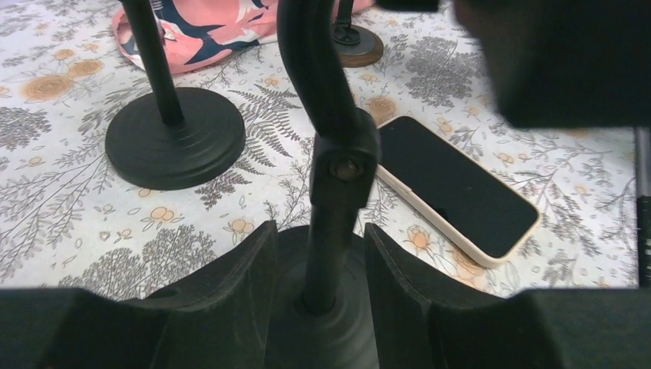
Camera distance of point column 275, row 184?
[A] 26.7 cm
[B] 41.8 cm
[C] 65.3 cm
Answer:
A
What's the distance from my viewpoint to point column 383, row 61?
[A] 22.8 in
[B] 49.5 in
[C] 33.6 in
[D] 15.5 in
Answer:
D
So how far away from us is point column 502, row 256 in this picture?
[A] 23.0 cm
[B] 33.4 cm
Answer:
A
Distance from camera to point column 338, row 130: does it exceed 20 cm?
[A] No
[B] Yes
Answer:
A
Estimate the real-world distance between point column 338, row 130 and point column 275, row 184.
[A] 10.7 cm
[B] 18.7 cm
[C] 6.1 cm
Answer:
B
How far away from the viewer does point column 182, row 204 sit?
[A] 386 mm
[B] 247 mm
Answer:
B
